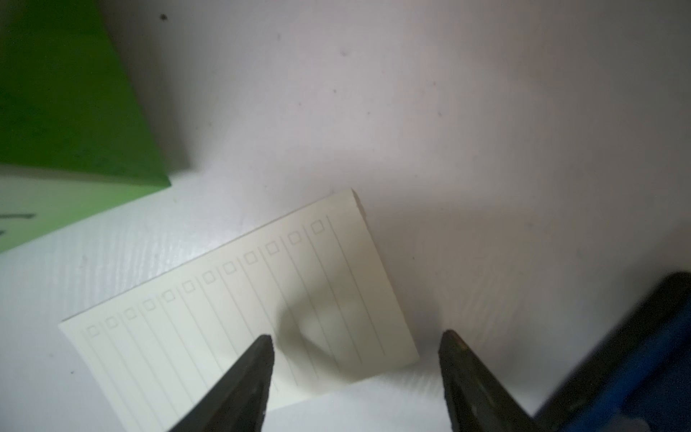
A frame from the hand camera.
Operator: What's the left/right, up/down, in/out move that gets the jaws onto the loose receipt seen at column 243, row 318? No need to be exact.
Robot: Left 5 centimeters; up 0 centimeters; forward 1 centimeter
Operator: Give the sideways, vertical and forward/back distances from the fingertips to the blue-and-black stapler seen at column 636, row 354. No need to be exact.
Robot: Right 11 centimeters; down 0 centimeters; forward 0 centimeters
